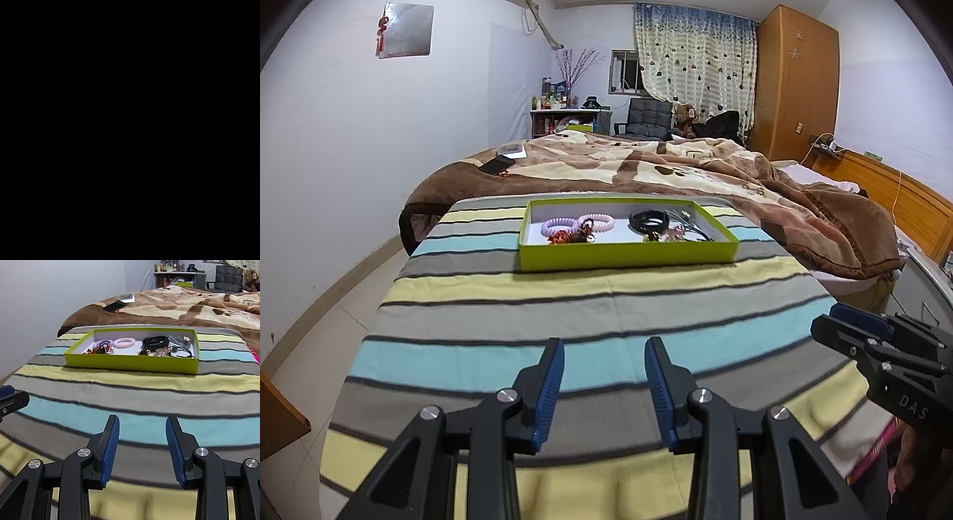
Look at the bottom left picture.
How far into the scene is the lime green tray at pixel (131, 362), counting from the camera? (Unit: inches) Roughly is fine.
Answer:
~12 inches.
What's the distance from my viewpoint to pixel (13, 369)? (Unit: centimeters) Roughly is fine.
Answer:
~134 centimeters.
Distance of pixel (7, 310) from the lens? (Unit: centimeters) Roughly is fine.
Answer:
~108 centimeters.
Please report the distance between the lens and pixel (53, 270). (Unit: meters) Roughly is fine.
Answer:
~1.20 meters.
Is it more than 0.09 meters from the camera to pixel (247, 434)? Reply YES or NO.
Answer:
YES.
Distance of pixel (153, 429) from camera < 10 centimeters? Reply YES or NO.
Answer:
NO.
